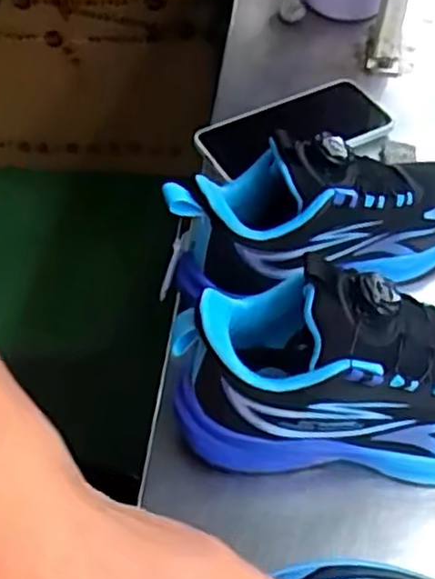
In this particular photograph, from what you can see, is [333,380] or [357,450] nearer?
[333,380]

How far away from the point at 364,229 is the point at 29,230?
150.5cm

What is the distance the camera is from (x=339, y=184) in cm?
43.1

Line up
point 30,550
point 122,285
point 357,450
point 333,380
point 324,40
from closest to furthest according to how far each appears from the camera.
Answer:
point 30,550, point 333,380, point 357,450, point 324,40, point 122,285

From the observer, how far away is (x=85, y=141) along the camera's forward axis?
1564mm

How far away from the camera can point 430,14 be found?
2.411ft

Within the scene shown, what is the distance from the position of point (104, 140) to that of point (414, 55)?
973mm

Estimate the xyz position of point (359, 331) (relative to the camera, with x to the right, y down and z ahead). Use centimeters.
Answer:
(7.0, 2.0, 35.4)

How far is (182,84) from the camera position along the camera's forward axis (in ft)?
4.462

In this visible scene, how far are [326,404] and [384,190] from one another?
0.165 m

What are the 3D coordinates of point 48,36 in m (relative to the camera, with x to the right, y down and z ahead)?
(-0.323, -0.485, 1.343)

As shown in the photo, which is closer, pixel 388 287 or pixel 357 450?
pixel 388 287

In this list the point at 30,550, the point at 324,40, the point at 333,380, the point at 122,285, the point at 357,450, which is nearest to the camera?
the point at 30,550

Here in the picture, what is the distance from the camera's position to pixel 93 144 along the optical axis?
156.4 centimetres

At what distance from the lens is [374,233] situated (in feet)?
1.524

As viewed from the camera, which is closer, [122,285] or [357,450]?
[357,450]

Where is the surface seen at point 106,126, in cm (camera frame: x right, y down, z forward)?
(-23.6, -35.0, 150.7)

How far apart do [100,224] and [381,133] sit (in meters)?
1.232

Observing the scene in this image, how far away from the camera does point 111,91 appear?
1408 millimetres

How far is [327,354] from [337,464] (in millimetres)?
104

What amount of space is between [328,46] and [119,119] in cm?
84.9

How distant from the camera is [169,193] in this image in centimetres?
40.7

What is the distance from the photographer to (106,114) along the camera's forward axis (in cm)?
146.3
